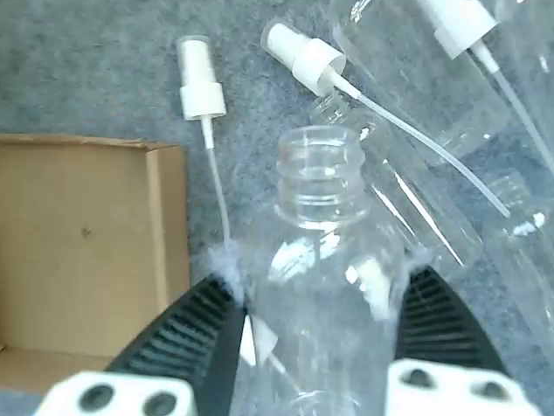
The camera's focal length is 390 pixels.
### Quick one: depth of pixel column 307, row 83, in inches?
7.5 in

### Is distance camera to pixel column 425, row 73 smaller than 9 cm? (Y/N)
N

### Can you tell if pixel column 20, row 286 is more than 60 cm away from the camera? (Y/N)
N

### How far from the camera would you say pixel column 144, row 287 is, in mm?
257 mm

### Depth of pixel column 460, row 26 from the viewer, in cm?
17.8 cm

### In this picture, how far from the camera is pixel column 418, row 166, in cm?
21.5 cm

